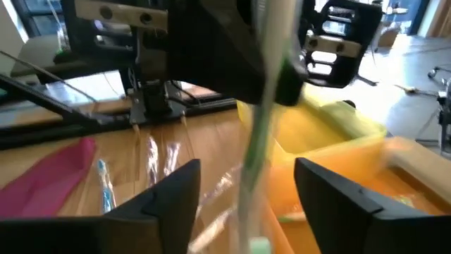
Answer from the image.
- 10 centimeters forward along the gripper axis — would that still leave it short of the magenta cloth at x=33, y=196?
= Yes
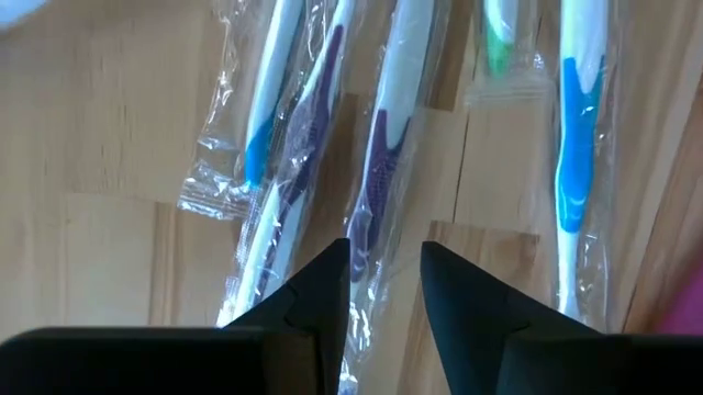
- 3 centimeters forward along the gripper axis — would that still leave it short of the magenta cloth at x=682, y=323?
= No
